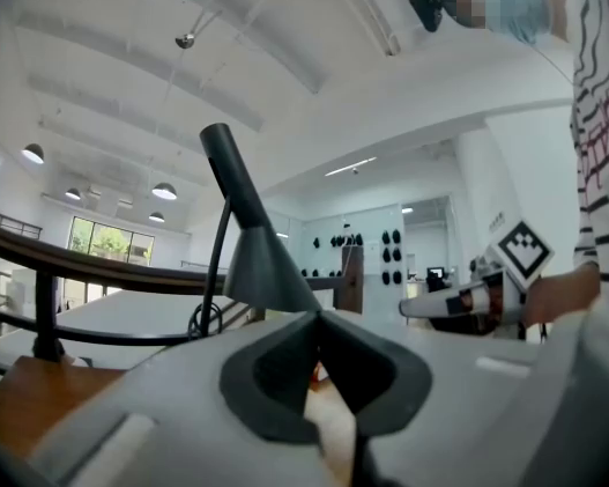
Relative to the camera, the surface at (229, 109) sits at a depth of two hundred fifty-eight centimetres.
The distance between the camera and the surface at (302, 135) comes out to two hundred eighteen centimetres.
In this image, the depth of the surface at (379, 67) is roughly one hundred forty-three centimetres.
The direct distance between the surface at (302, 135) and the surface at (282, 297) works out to two hundred fifty-two centimetres.
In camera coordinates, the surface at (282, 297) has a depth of twenty-two centimetres.
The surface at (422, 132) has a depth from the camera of one hundred fifteen centimetres.
